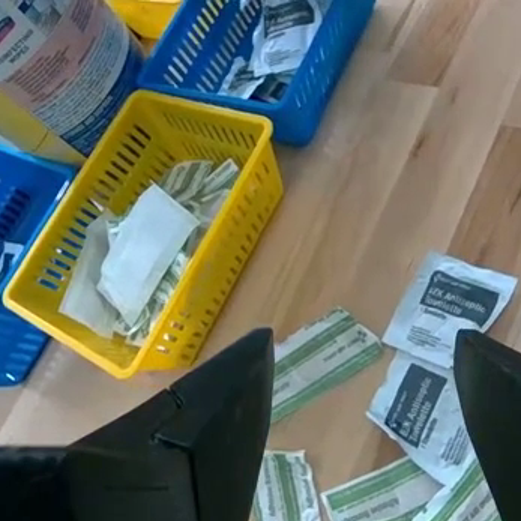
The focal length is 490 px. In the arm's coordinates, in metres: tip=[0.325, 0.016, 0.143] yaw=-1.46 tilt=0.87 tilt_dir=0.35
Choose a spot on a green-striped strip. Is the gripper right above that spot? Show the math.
Green-striped strip: at (403, 472)
Where the gripper would land: (424, 447)
Error right in the image ≈ -0.011 m
Error up in the image ≈ -0.010 m
Image right, in the arm's axes = (cos(yaw), sin(yaw)) = (cos(-1.46), sin(-1.46)) = (0.111, -0.994)
Image up, in the arm's axes = (-sin(yaw), cos(yaw)) = (0.994, 0.111)
Move = error right · image right + error up · image up = -0.011 · (0.111, -0.994) + (-0.010) · (0.994, 0.111) = (-0.011, 0.010) m
New position = tip + move = (0.325, 0.016) + (-0.011, 0.010) = (0.314, 0.026) m
Distance to move = √((-0.011)² + 0.010²) = 0.015 m
Lined up (within 0.02 m)? 0.015 < 0.02, so yes
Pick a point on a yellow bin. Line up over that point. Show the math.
Yellow bin: at (165, 129)
Where the gripper would land: (424, 447)
Error right in the image ≈ -0.145 m
Error up in the image ≈ 0.199 m
Image right, in the arm's axes = (cos(yaw), sin(yaw)) = (cos(-1.46), sin(-1.46)) = (0.111, -0.994)
Image up, in the arm's axes = (-sin(yaw), cos(yaw)) = (0.994, 0.111)
Move = error right · image right + error up · image up = -0.145 · (0.111, -0.994) + 0.199 · (0.994, 0.111) = (0.182, 0.166) m
New position = tip + move = (0.325, 0.016) + (0.182, 0.166) = (0.507, 0.182) m
Distance to move = √(0.182² + 0.166²) = 0.246 m
Lined up before the move (within 0.02 m)? 0.246 ≥ 0.02, so no
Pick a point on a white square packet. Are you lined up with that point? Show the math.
White square packet: at (457, 298)
Where the gripper would land: (424, 447)
Error right in the image ≈ 0.024 m
Error up in the image ≈ 0.071 m
Image right, in the arm's axes = (cos(yaw), sin(yaw)) = (cos(-1.46), sin(-1.46)) = (0.111, -0.994)
Image up, in the arm's axes = (-sin(yaw), cos(yaw)) = (0.994, 0.111)
Move = error right · image right + error up · image up = 0.024 · (0.111, -0.994) + 0.071 · (0.994, 0.111) = (0.073, -0.016) m
New position = tip + move = (0.325, 0.016) + (0.073, -0.016) = (0.398, 0.000) m
Distance to move = √(0.073² + (-0.016)²) = 0.075 m
Lined up (within 0.02 m)? 0.075 ≥ 0.02, so no
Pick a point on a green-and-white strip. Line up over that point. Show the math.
Green-and-white strip: at (334, 347)
Where the gripper would land: (424, 447)
Error right in the image ≈ -0.042 m
Error up in the image ≈ 0.052 m
Image right, in the arm's axes = (cos(yaw), sin(yaw)) = (cos(-1.46), sin(-1.46)) = (0.111, -0.994)
Image up, in the arm's axes = (-sin(yaw), cos(yaw)) = (0.994, 0.111)
Move = error right · image right + error up · image up = -0.042 · (0.111, -0.994) + 0.052 · (0.994, 0.111) = (0.047, 0.048) m
New position = tip + move = (0.325, 0.016) + (0.047, 0.048) = (0.372, 0.064) m
Distance to move = √(0.047² + 0.048²) = 0.067 m
Lined up before the move (within 0.02 m)? 0.067 ≥ 0.02, so no
